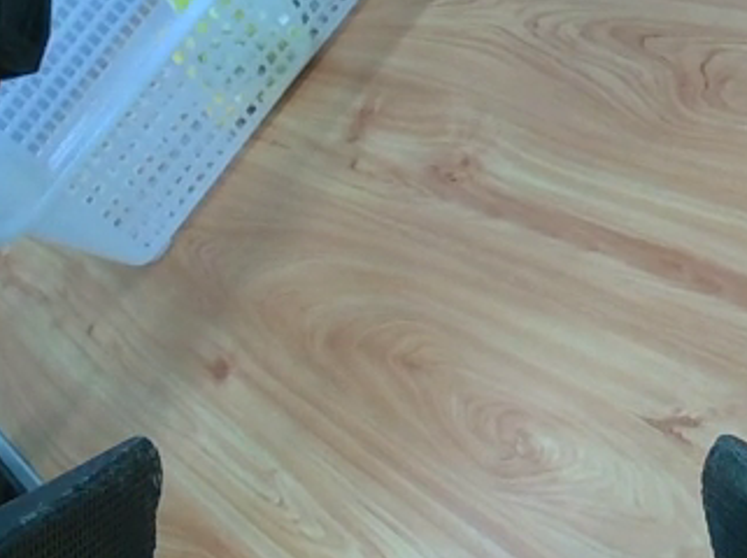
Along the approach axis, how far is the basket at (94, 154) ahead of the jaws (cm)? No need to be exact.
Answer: Roughly 32 cm ahead of the tips.
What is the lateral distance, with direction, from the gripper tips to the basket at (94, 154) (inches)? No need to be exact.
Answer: Roughly 7 in to the left.
